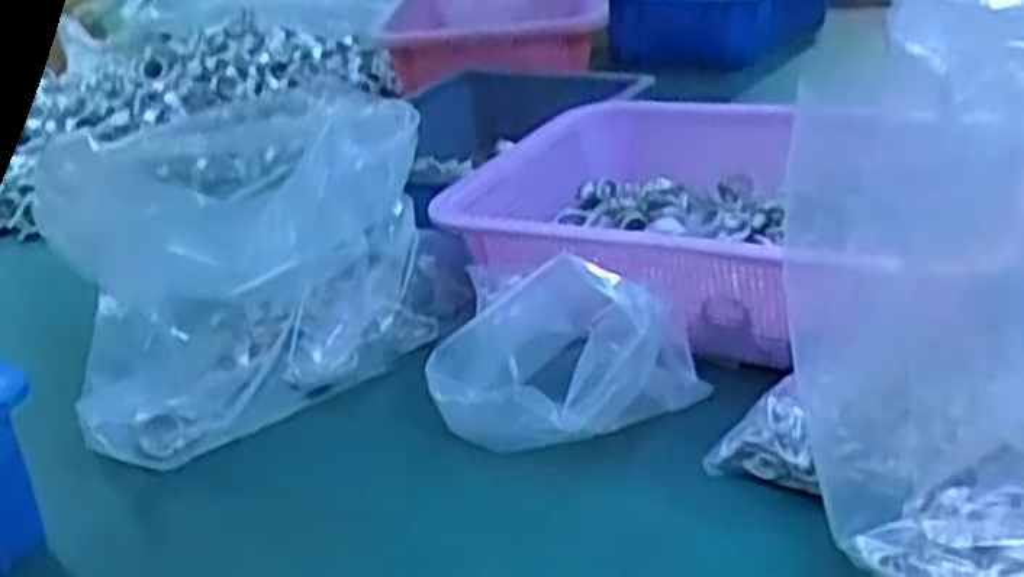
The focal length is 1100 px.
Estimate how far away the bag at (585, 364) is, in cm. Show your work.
Edge pixels: (439, 413), (675, 306)
Physical size ~ 12.5 cm
Size in pixels = sqrt((675 - 439)**2 + (413 - 306)**2) = 259 px
Distance from the camera = focal length * physical size / size in pixels = 1100 * 12.5 / 259 = 53.1 cm
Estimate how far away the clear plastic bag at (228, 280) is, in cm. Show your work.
Edge pixels: (83, 376), (472, 294)
Physical size ~ 21.6 cm
Size in pixels = sqrt((472 - 83)**2 + (376 - 294)**2) = 398 px
Distance from the camera = focal length * physical size / size in pixels = 1100 * 21.6 / 398 = 59.7 cm
